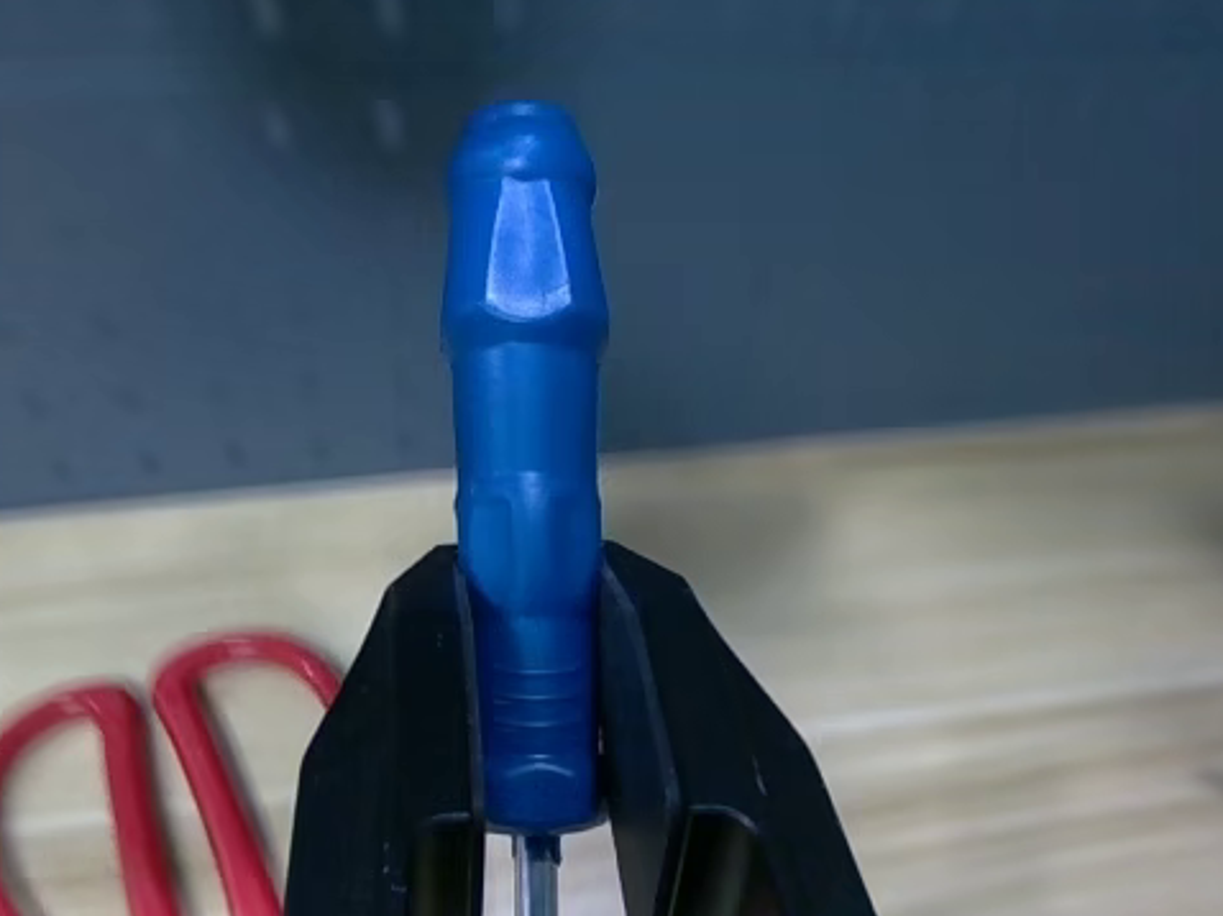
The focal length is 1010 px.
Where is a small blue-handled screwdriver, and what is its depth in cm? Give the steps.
Pixel: (525, 305)
Endpoints: (459, 530), (599, 530)
Apparent span = 599 − 459 = 140 px
Real span ≈ 1.7 cm
Distance = focal length × real span / apparent span = 1010 × 1.7 / 140 = 12.3 cm
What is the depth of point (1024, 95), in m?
0.23
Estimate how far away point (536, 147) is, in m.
0.12
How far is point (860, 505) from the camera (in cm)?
30.3
